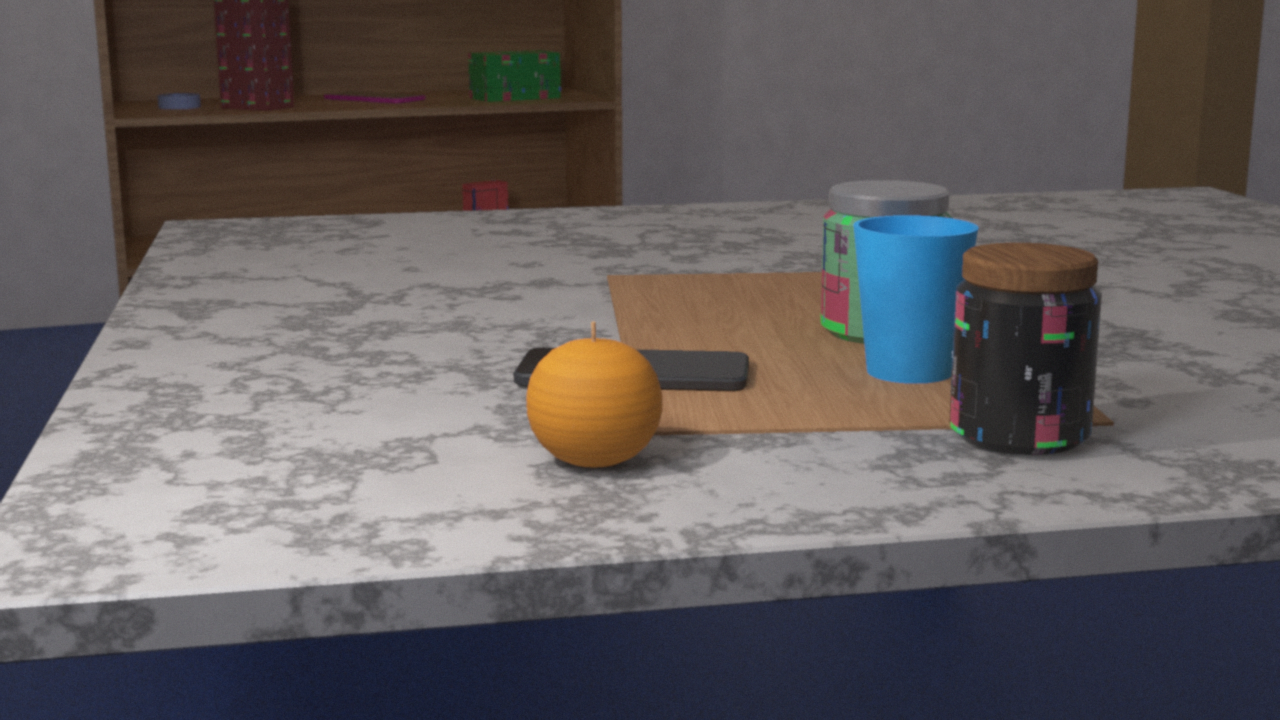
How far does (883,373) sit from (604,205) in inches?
66.72

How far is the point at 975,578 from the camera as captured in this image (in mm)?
740

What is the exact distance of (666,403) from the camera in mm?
933

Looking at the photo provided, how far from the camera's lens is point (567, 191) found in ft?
9.317

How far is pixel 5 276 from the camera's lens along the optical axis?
3896 mm

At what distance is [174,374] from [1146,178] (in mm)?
3198

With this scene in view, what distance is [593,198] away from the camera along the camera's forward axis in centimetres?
269.6

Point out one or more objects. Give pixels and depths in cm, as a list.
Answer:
- jar (1025, 347): 81.8 cm

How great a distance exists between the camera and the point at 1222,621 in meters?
2.223

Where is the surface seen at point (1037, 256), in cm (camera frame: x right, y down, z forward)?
(21.0, -5.5, 83.6)

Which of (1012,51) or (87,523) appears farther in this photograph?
(1012,51)

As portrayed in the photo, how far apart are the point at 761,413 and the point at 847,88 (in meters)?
3.732

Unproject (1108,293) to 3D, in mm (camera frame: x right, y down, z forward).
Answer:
(365, -52, 1234)

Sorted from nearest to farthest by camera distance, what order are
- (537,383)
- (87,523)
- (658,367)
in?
(87,523), (537,383), (658,367)

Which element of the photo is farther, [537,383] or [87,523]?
[537,383]

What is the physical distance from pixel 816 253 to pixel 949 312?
439 mm

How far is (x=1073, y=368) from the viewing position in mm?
824

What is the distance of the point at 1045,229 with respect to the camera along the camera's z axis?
4.954ft
